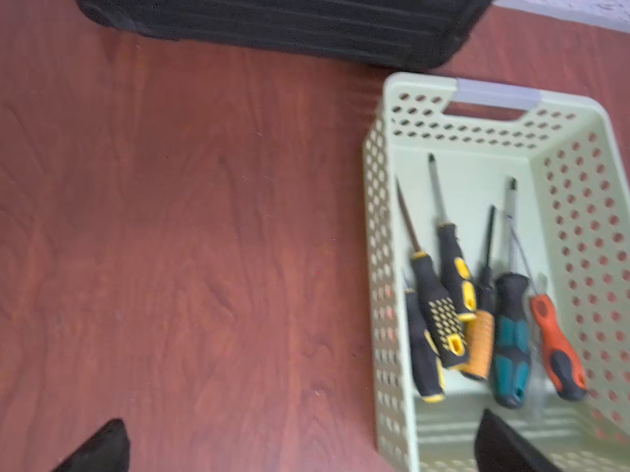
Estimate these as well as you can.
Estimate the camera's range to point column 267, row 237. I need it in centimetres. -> 32.1 cm
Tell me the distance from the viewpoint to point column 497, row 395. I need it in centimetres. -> 30.7 cm
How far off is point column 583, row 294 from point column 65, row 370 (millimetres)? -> 447 mm
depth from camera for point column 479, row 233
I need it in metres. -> 0.361 m
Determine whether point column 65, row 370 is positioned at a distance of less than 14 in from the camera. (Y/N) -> Y
